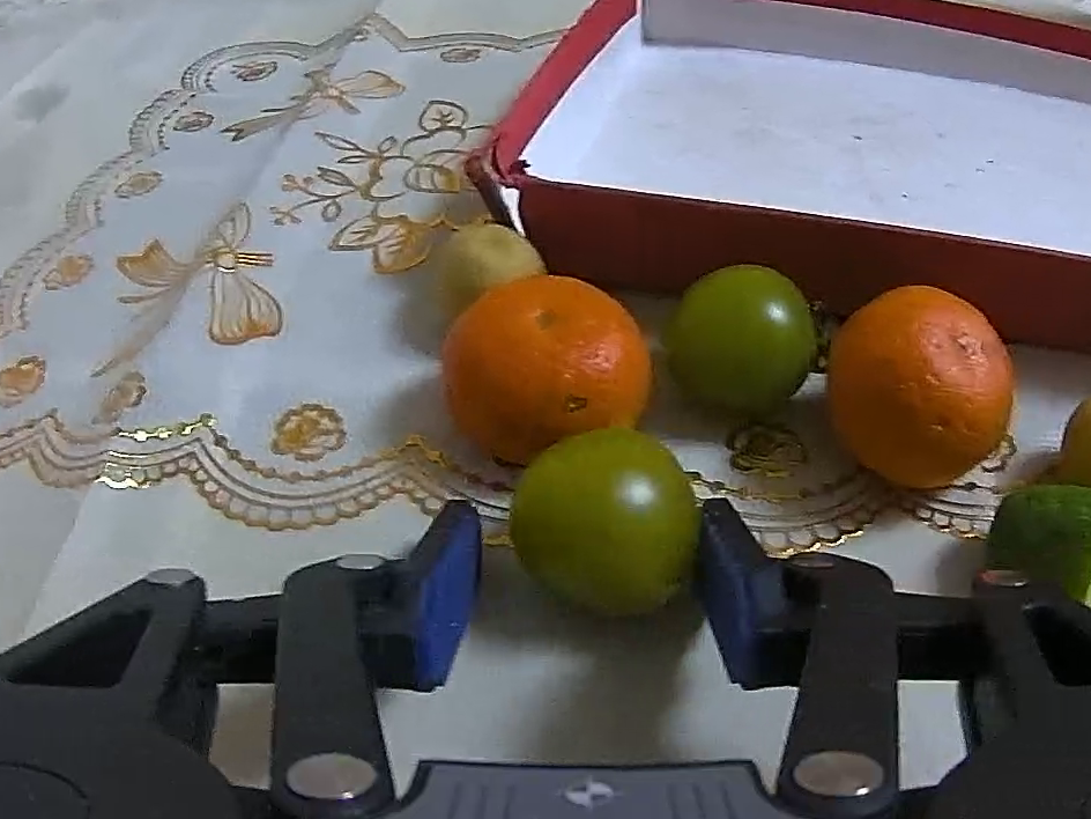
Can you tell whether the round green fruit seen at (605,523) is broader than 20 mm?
yes
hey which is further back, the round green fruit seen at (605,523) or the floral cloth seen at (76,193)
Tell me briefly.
Looks like the floral cloth.
